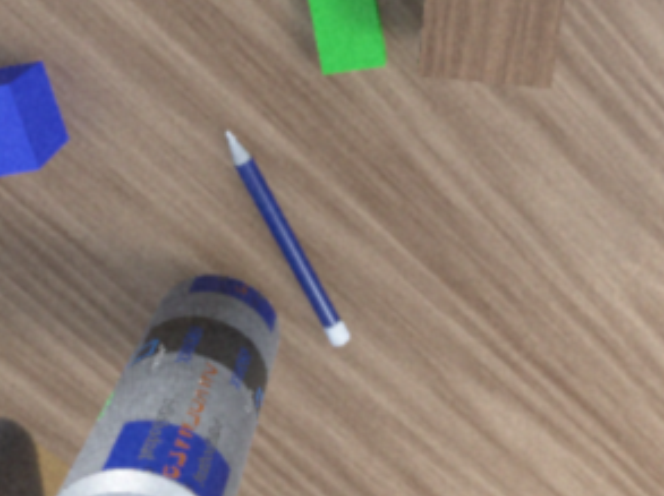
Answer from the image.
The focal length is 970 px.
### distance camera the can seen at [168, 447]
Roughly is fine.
0.31 metres.

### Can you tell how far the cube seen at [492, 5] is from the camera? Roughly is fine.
0.31 metres.

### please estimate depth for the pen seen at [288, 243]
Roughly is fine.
0.40 metres.

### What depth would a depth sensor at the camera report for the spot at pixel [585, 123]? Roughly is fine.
0.37 metres.

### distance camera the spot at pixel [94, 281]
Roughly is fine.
0.42 metres.

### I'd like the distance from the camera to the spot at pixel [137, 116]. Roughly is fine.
0.39 metres.

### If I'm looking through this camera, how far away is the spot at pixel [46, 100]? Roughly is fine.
0.38 metres.

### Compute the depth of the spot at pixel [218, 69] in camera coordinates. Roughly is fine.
0.38 metres.

